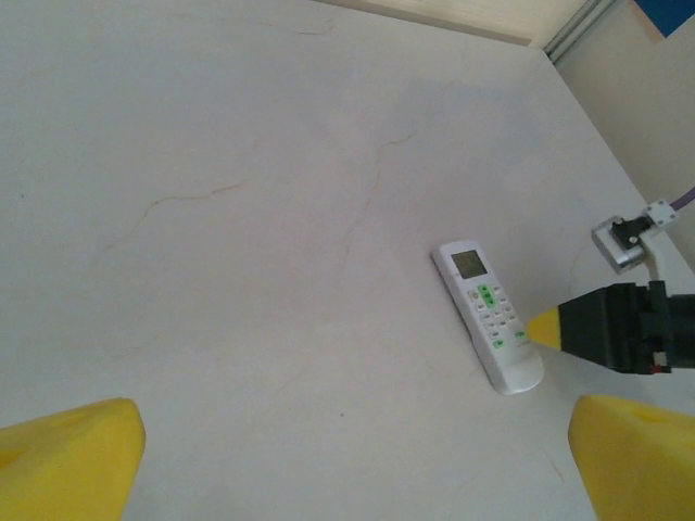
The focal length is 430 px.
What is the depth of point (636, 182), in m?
0.73
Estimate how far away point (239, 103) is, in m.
0.40
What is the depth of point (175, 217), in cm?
31.9
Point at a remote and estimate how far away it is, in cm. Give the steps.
Position in the image: (488, 315)
Endpoints: (455, 241), (525, 391)
Span in pixels = sqrt((525 - 455)**2 + (391 - 241)**2) = 166 px
Actual span ~ 14.8 cm
Depth = focal length * actual span / span in pixels = 430 * 14.8 / 166 = 38.3 cm
